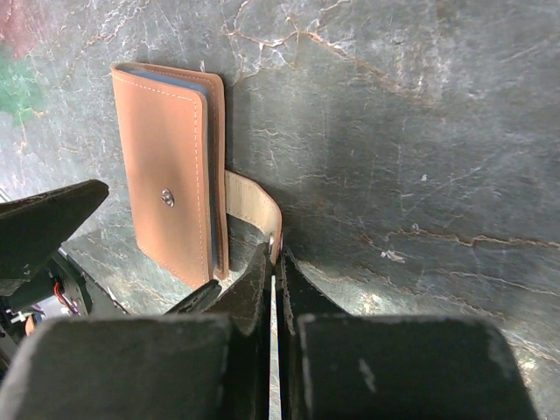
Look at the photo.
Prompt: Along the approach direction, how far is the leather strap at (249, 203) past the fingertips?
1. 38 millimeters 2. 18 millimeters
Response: 2

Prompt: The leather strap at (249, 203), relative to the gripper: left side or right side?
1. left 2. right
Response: 1

